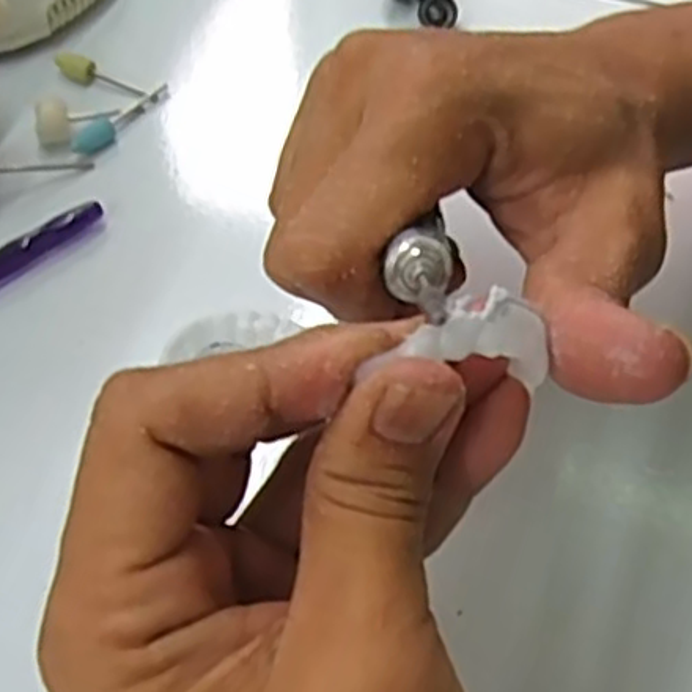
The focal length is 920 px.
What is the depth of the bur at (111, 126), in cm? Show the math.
Opposite edges: (73, 151), (168, 88)
Physical span ≈ 4.7 cm
Apparent span = √((168 − 73)² + (151 − 88)²) = 114 px
Distance from the camera = focal length × physical span ÷ apparent span = 920 × 4.7 ÷ 114 = 37.9 cm
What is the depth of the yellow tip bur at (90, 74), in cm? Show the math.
Opposite edges: (57, 53), (144, 96)
Physical span ≈ 4.1 cm
Apparent span = √((144 − 57)² + (96 − 53)²) = 97 px
Distance from the camera = focal length × physical span ÷ apparent span = 920 × 4.1 ÷ 97 = 38.9 cm
